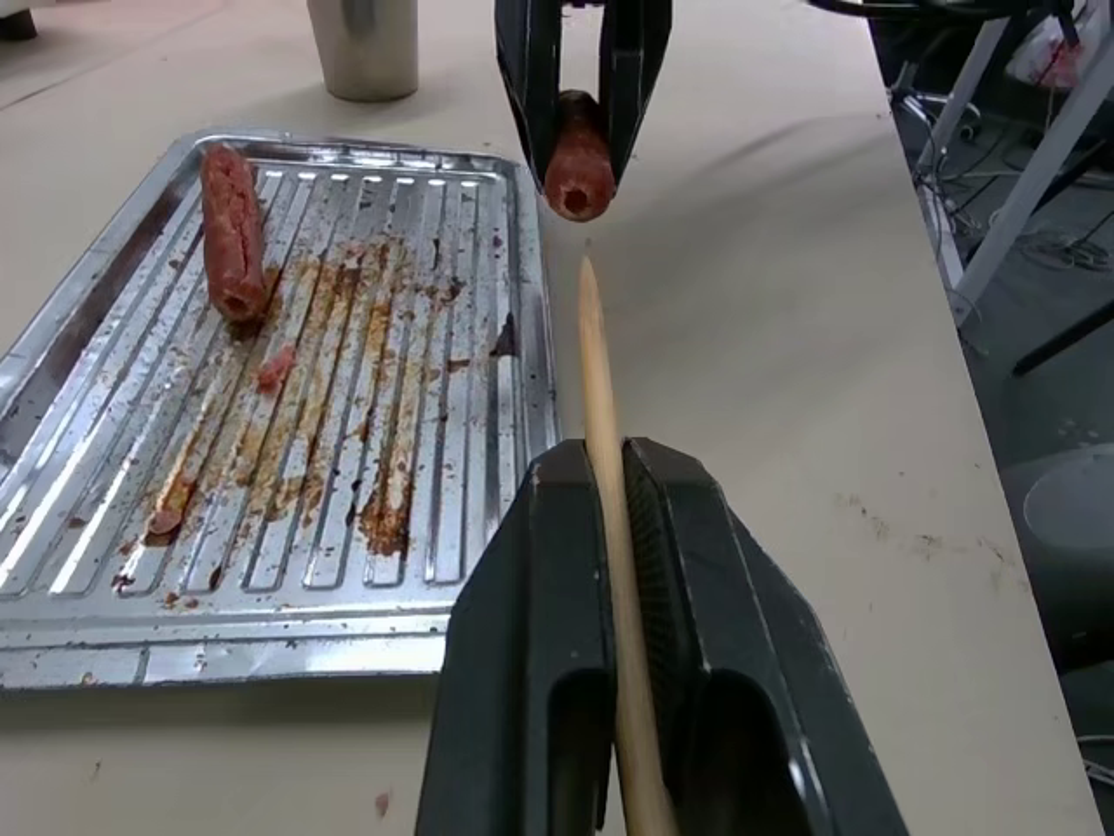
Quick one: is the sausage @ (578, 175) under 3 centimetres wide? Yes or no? yes
